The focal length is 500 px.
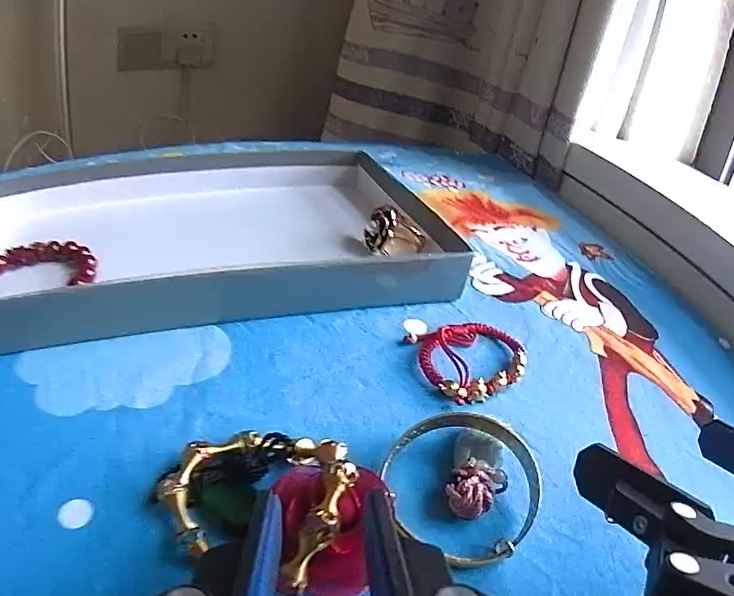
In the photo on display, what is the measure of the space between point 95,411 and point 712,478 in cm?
30.6

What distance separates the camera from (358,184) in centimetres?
40.6

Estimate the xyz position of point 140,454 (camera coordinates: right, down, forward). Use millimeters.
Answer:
(-85, 57, 167)

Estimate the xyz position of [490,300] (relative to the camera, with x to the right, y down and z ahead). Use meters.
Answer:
(0.076, 0.000, 0.303)

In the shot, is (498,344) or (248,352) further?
(498,344)

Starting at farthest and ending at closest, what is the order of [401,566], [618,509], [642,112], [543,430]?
[642,112] > [543,430] > [618,509] > [401,566]

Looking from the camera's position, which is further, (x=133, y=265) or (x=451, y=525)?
(x=133, y=265)

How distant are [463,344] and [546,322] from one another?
72mm

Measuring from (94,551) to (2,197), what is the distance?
0.290m

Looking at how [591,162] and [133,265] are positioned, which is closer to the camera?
[133,265]

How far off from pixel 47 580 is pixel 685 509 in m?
0.192

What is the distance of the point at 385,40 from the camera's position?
2.170 ft

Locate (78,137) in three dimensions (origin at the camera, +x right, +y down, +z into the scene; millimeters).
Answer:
(-532, -330, 803)

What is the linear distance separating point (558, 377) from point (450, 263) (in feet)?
0.279

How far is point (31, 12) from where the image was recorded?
63.2 centimetres

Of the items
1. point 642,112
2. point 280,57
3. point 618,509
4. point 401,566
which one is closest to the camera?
point 401,566

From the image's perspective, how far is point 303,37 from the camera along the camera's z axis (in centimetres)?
88.6

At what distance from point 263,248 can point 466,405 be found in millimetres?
156

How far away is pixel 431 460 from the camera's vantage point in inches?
7.55

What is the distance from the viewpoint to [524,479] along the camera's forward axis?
0.626ft

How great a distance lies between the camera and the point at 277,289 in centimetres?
23.9

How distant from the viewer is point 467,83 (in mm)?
695

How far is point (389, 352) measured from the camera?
0.243 metres
